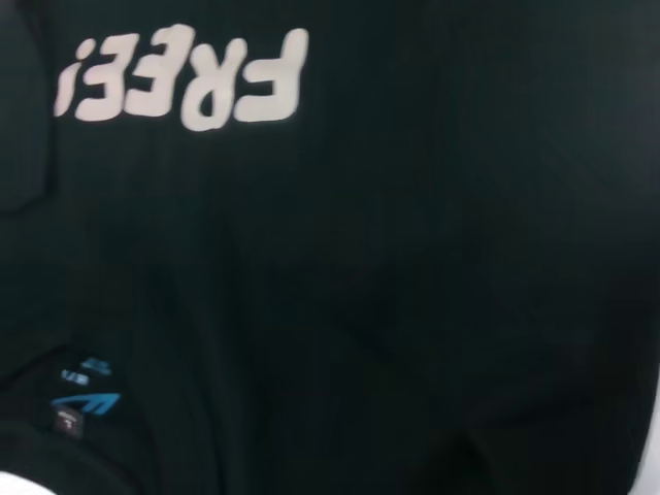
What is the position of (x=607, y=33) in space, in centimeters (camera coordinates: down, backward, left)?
(-7.8, -22.7, -9.8)

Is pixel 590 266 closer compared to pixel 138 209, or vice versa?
pixel 590 266

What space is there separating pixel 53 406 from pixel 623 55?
0.289 metres

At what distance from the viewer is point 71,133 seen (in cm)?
35.9

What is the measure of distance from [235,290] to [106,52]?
183 mm

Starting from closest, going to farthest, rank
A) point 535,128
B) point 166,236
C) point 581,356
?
1. point 581,356
2. point 535,128
3. point 166,236

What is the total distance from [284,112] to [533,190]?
12.2 centimetres

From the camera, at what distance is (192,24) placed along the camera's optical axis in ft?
1.102

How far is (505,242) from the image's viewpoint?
223mm

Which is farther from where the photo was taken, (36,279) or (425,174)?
(36,279)

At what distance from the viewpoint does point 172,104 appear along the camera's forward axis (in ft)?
1.068

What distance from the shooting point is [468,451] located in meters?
0.209

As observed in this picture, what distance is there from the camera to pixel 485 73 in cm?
24.5

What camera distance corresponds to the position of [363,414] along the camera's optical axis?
230 mm

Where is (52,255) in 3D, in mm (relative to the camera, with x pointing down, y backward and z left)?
(3, -336, 151)

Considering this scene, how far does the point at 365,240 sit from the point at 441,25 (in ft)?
0.315

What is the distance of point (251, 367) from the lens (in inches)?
10.14

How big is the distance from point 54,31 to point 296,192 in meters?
0.231

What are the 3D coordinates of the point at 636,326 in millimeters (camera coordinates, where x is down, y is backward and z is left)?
(24, -196, -94)

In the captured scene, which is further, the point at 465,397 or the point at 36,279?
the point at 36,279

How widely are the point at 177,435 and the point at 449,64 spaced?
0.625ft

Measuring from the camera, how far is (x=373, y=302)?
24.0cm

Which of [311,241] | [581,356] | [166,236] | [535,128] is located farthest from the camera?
[166,236]
